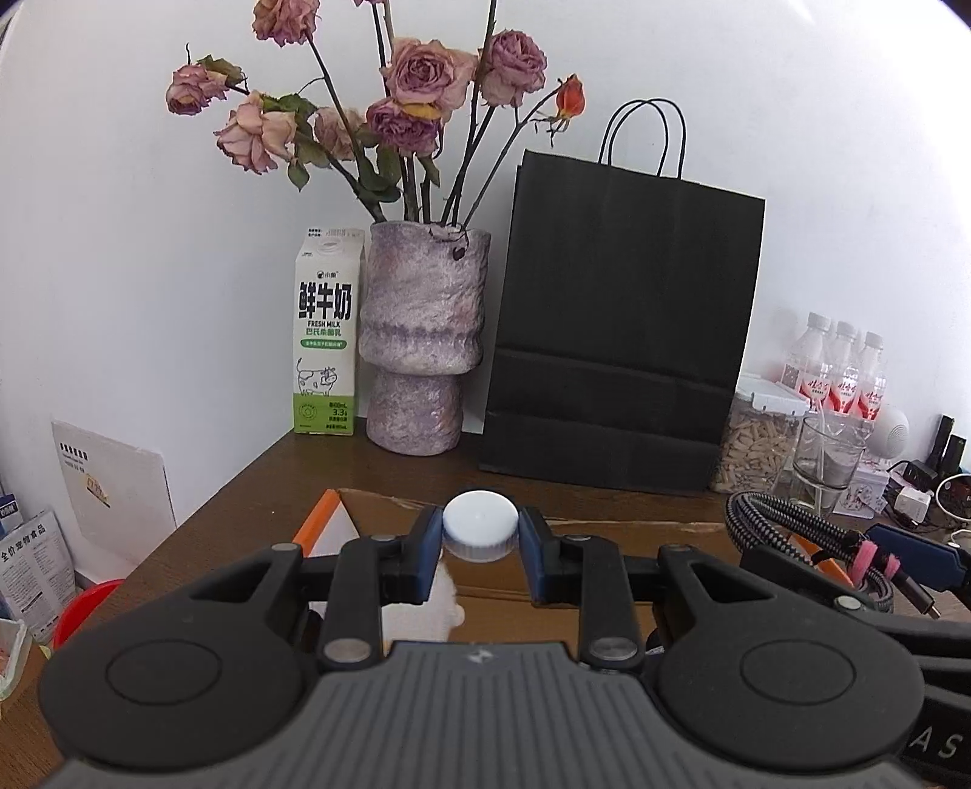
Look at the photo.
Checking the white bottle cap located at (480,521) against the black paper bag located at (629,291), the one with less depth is the white bottle cap.
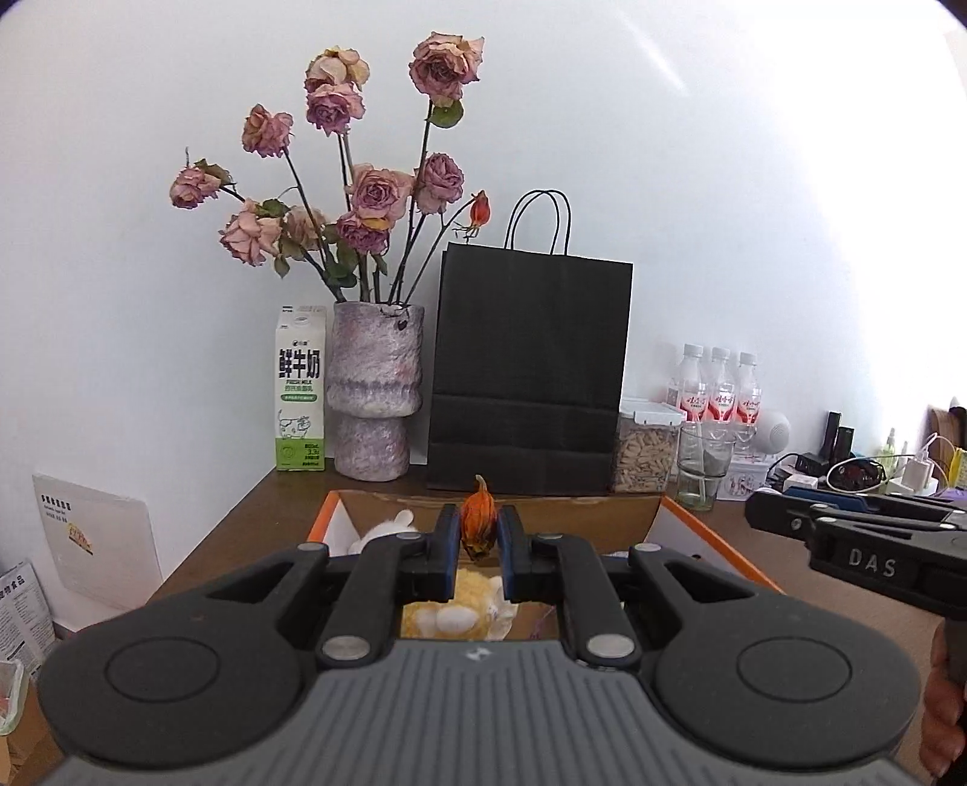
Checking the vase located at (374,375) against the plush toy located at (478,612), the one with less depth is the plush toy.
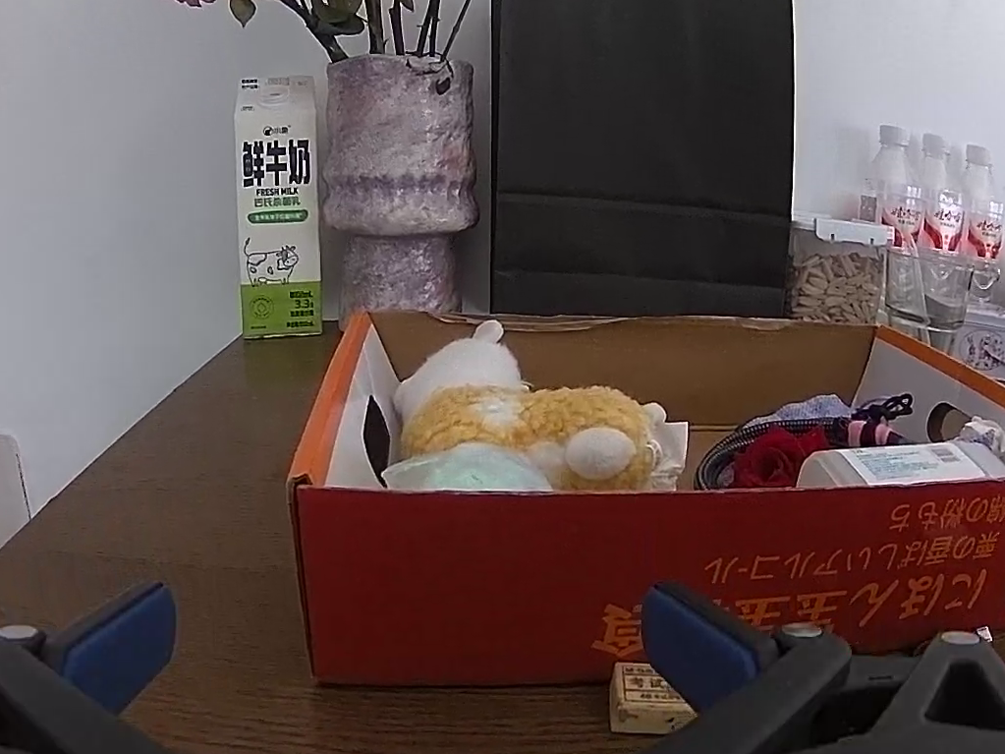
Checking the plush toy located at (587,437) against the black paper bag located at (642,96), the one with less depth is the plush toy.
